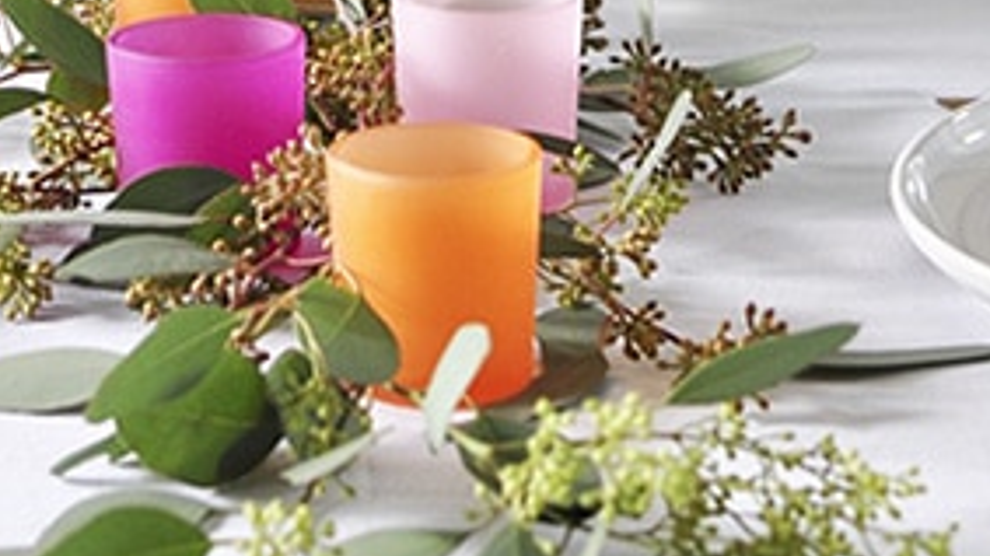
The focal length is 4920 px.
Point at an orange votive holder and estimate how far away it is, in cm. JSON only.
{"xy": [442, 243], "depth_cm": 129.1}
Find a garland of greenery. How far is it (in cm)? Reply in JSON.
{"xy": [320, 351], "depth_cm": 127.2}
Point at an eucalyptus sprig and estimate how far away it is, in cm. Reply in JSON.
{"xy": [505, 543], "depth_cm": 118.6}
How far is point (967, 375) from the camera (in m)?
1.345
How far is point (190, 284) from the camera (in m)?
1.363
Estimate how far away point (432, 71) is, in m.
1.440
